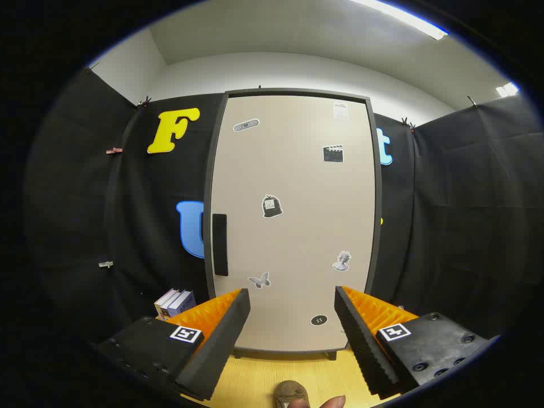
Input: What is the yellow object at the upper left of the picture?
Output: It is a large yellow letter F hanging on the dark cloth.
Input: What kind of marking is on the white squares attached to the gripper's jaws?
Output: Black-and-white square marker patterns
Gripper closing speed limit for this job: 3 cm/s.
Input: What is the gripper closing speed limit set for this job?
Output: 3 cm/s
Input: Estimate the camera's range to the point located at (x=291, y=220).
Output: ~14.8 inches
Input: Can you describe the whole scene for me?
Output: A pale panel like a door or cabinet front, with a dark frame and several black-and-white stickers, stands in front of the camera. Black cloth hangs on both sides with colourful letters on it, and the floor is light wood. Two gripper jaws with orange parts reach in from the bottom.
